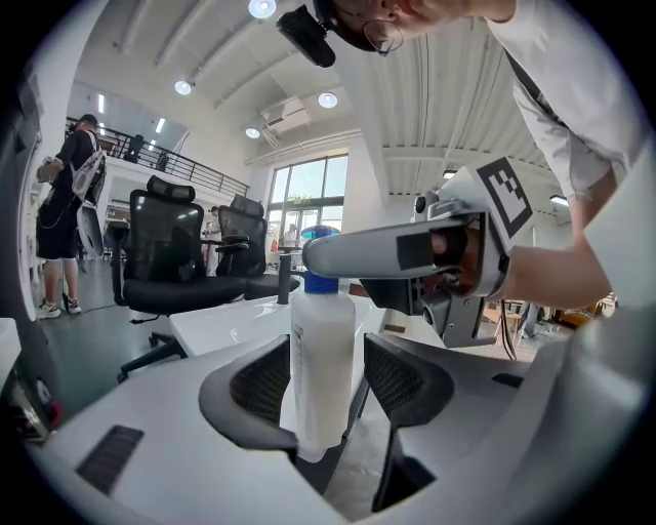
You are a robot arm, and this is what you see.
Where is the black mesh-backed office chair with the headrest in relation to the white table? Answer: The black office chair is next to the white table.
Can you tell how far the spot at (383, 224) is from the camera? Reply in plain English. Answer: 4.02 m or so.
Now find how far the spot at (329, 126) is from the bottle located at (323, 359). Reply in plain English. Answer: Around 5.97 m.
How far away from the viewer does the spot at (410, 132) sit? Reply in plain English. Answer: Estimated at 1.73 m.
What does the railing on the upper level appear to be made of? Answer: Dark metal bars
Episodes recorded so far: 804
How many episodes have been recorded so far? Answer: A total of 804 episodes have been recorded so far.
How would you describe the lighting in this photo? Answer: The room is brightly lit by daylight from a large window and by ceiling lights.
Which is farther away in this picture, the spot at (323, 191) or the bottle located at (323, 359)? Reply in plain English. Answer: The spot at (323, 191), it's more distant.
